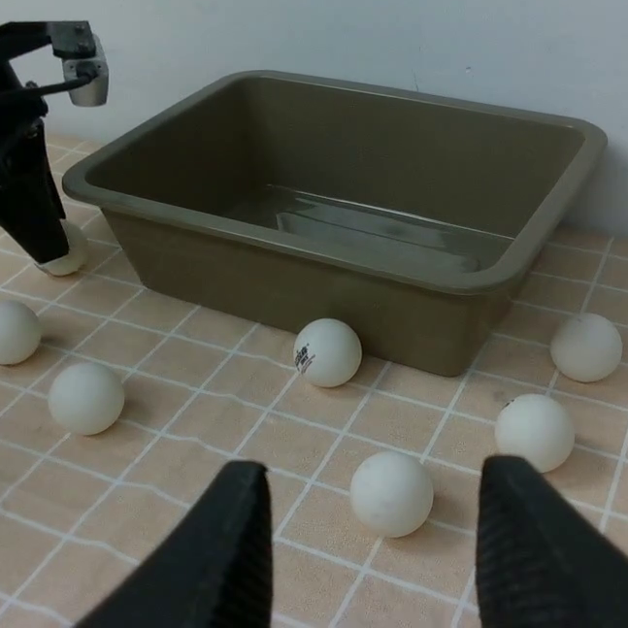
how wide would u say the ball at [392, 485] is
Give it in mm.
39
